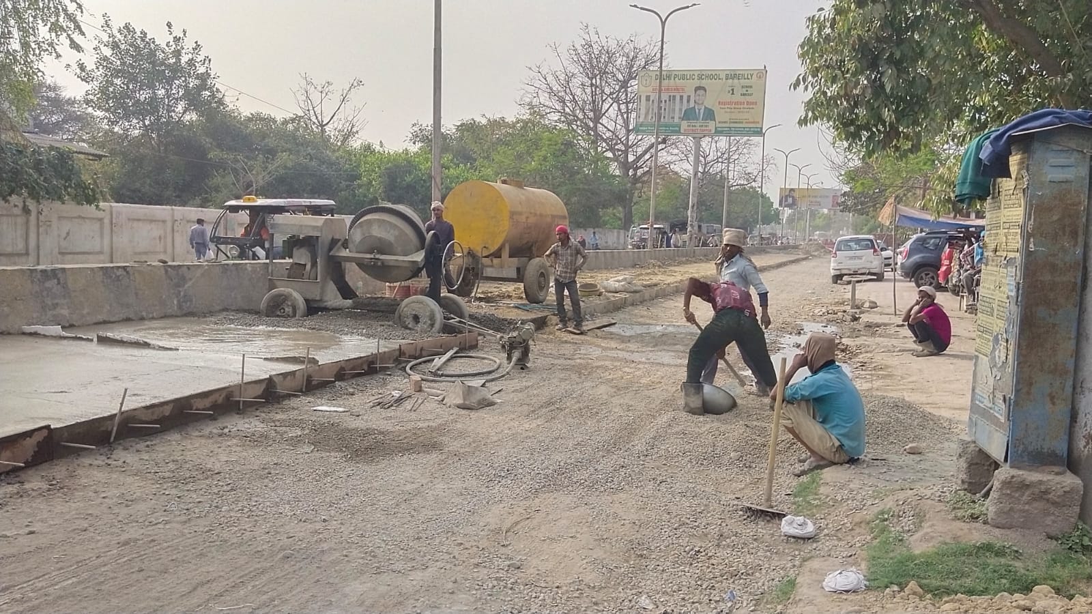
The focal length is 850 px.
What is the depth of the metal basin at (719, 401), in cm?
739.1
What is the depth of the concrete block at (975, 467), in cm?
469.9
